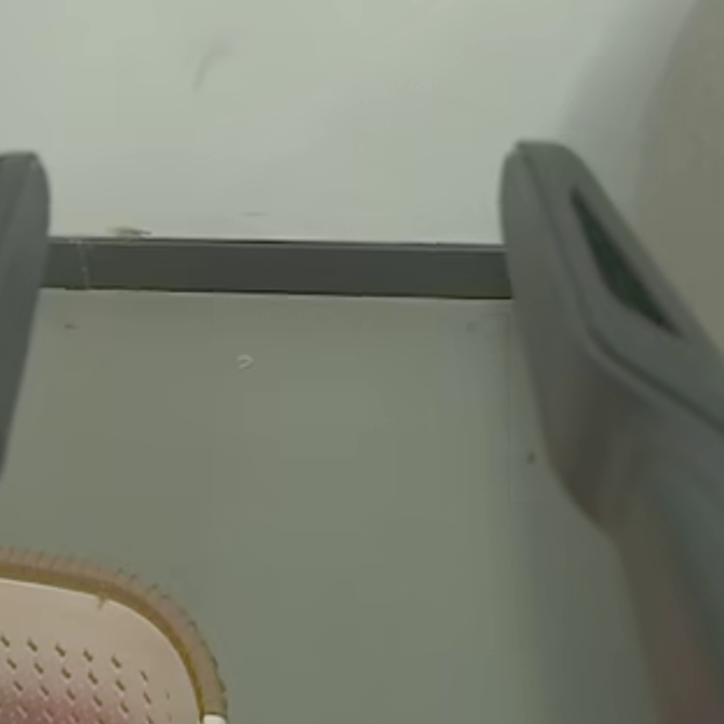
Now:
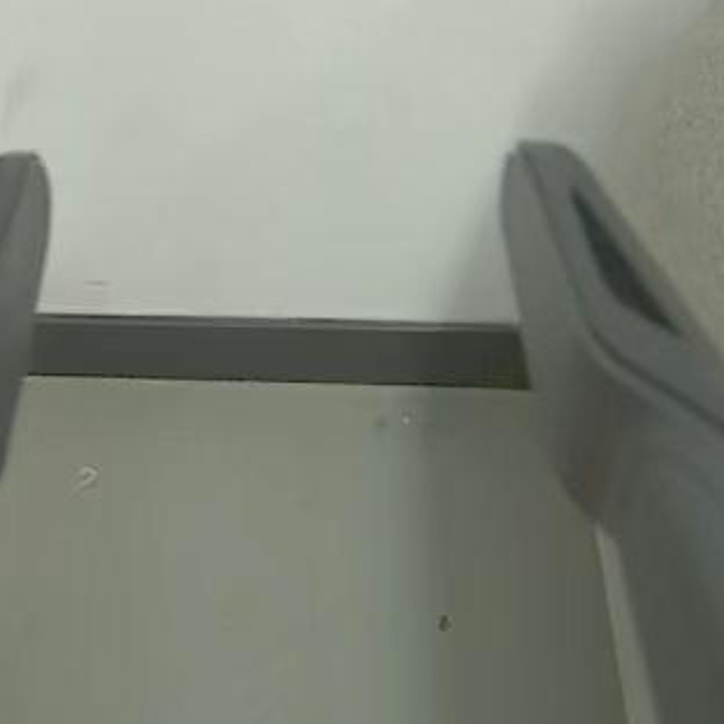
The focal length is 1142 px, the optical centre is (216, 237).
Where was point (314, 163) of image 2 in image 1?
[426, 117]
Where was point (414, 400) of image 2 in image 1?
[498, 312]
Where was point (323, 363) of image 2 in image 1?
[425, 279]
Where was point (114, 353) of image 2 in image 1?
[262, 272]
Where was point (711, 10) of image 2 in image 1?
out of view
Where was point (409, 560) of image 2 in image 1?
[493, 424]
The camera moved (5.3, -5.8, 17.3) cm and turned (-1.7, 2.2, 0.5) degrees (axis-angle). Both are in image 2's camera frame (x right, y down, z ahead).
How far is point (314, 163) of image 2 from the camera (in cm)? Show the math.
Match in image 1: (426, 117)
Lens distortion: small
With the camera's turn undone = (426, 117) rotated by (1.7, -2.2, -0.5) degrees = (380, 82)
Parallax in y = 82 - 163 = -81 px
Pixels from centre = 82 - 237 = -155 px
Depth = (focal length × move down - pixels from centre × move ahead) / parallax = (1142 × (-5.8) - (-155) × 17.3) / (-81) = (-6623.6 - (-2681.5)) / (-81) = -3942.1 / (-81) = 48.7 cm
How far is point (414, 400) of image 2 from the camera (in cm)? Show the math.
Match in image 1: (498, 312)
Lens distortion: small
With the camera's turn undone = (498, 312) rotated by (1.7, -2.2, -0.5) degrees = (452, 275)
Parallax in y = 275 - 400 = -125 px
Pixels from centre = 275 - 237 = 38 px
Depth = (focal length × move down - pixels from centre × move ahead) / parallax = (1142 × (-5.8) - 38 × 17.3) / (-125) = (-6623.6 - 657.4) / (-125) = -7281 / (-125) = 58.2 cm
